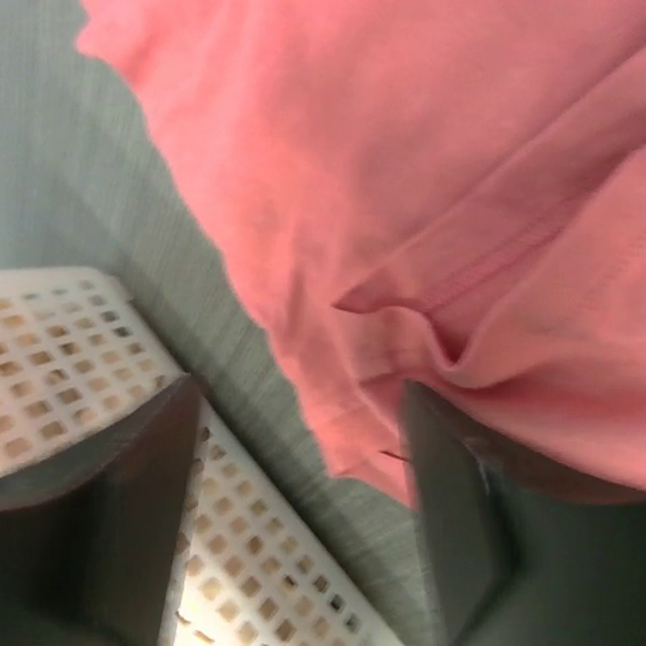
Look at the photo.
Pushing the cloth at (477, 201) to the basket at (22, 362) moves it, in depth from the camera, farther
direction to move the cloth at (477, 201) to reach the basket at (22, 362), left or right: left
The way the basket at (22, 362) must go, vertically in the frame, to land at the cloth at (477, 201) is up.
